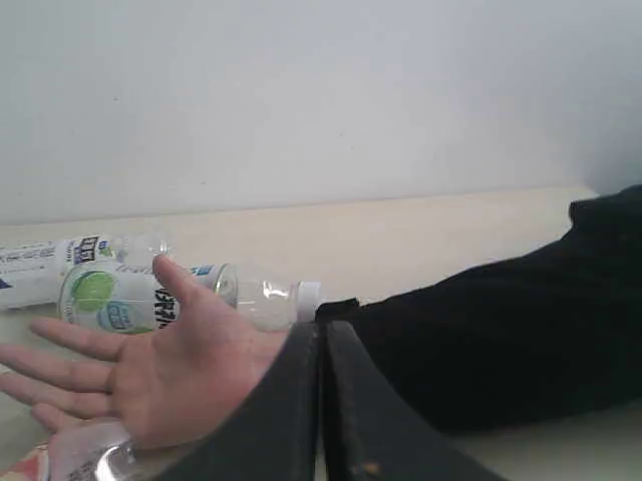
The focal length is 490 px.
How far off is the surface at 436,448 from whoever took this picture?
Around 6.9 centimeters.
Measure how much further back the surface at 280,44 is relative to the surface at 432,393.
The surface at 280,44 is farther by 33.6 centimeters.
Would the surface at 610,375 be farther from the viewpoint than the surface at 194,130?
nope
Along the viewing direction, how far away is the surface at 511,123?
Its depth is about 68.9 centimeters.
